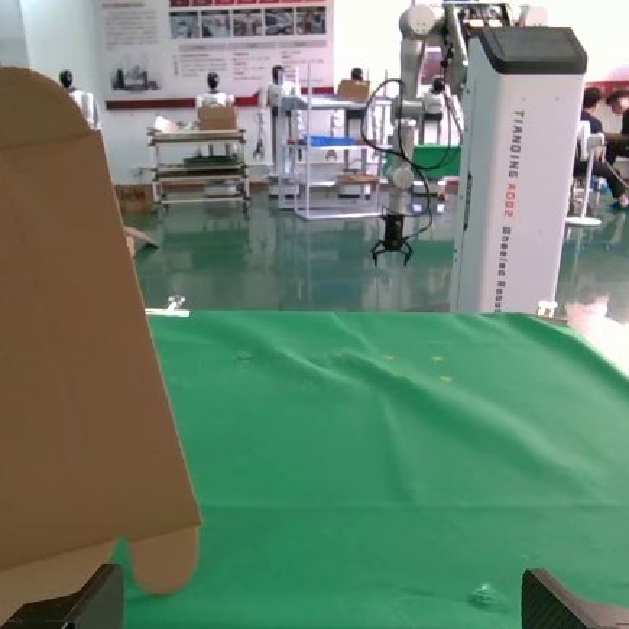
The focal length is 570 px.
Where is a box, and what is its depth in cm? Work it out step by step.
Position in the image: (211, 116)
Edge pixels: (198, 117), (236, 117)
Size in the image = 236 − 198 = 38 px
Real size ≈ 37.7 cm
Distance = focal length × real size / size in the image = 570 × 37.7 / 38 = 565.5 cm
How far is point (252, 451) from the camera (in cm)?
50.8
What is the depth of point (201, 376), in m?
0.646
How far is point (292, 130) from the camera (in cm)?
552.5
